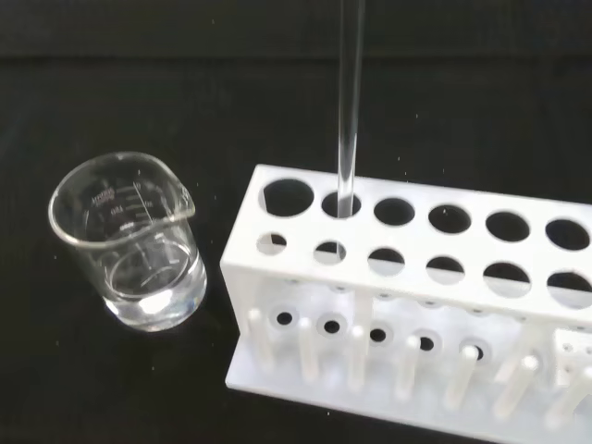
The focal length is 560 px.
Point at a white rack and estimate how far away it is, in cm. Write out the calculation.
Location: (445, 347)
Edge pixels: (397, 421), (426, 186)
Size in the image = sqrt((426 - 397)**2 + (421 - 186)**2) = 237 px
Actual size ~ 13.0 cm
Distance from the camera = focal length * actual size / size in the image = 560 * 13.0 / 237 = 30.7 cm
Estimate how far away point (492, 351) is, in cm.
33.3
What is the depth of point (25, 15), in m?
0.60
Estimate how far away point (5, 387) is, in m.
0.34
